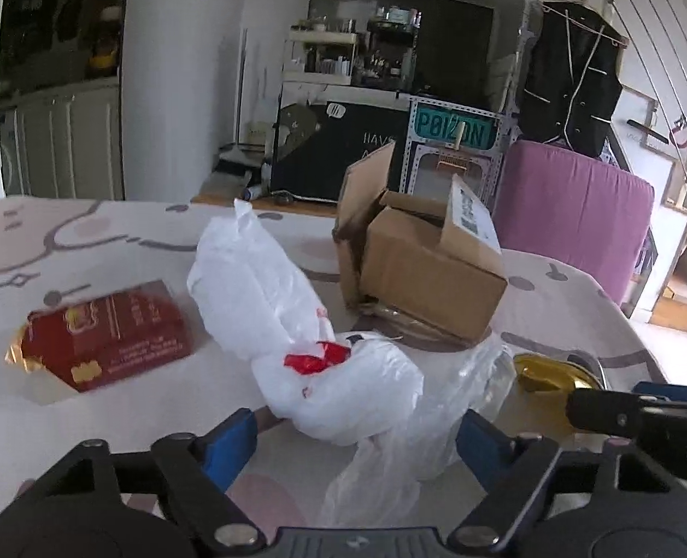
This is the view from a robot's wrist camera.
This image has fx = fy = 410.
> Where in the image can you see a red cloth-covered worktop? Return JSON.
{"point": null}
